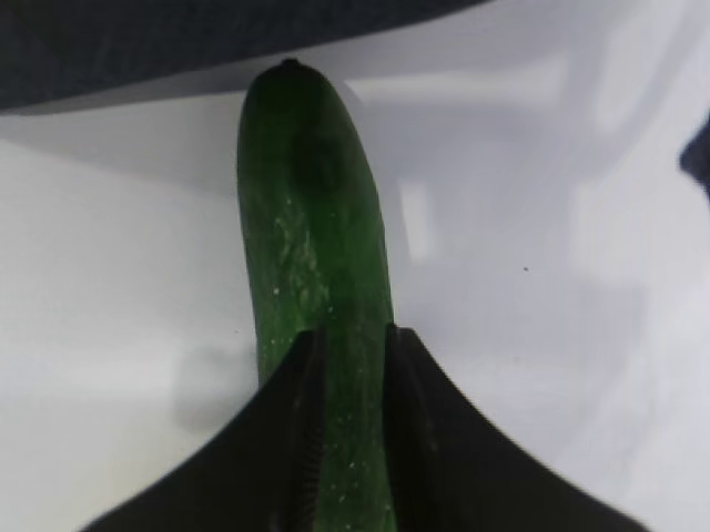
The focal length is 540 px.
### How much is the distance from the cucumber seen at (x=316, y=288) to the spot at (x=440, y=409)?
Approximately 4 cm.

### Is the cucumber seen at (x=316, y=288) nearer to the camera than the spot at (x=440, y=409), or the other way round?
The spot at (x=440, y=409).

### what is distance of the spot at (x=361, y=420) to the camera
Approximately 12 cm.

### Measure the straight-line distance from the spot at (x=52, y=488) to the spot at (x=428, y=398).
Approximately 12 cm.

